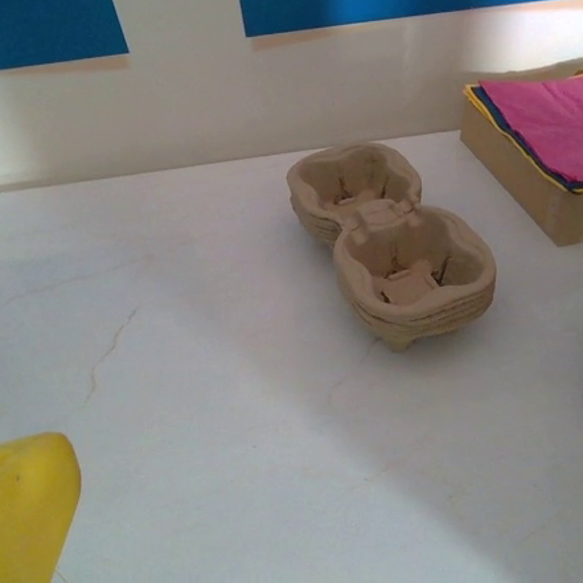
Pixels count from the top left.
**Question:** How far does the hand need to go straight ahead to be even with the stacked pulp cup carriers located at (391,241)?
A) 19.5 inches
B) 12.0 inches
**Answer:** B

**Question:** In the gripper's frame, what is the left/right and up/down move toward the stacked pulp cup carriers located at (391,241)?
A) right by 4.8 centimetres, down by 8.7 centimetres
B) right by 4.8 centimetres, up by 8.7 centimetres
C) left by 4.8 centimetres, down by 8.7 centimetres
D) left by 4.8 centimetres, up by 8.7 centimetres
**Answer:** A

